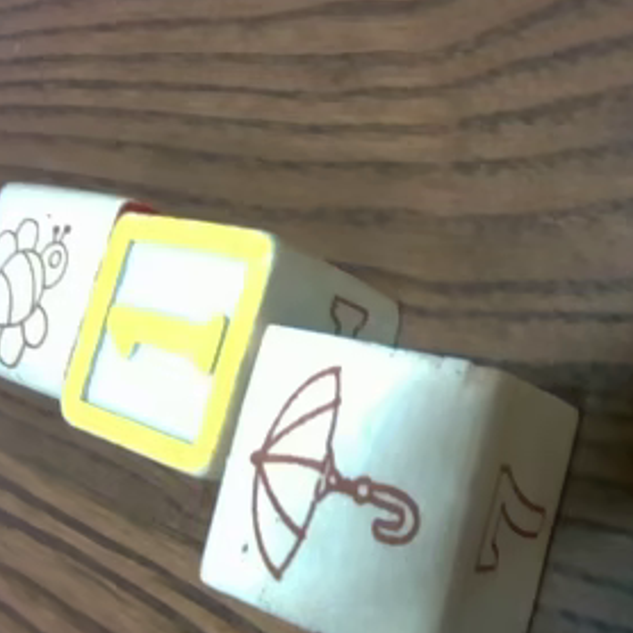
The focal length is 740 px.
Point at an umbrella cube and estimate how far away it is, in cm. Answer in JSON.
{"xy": [399, 449], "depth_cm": 7.3}
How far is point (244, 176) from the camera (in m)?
0.133
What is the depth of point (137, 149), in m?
0.150
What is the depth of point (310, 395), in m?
0.079
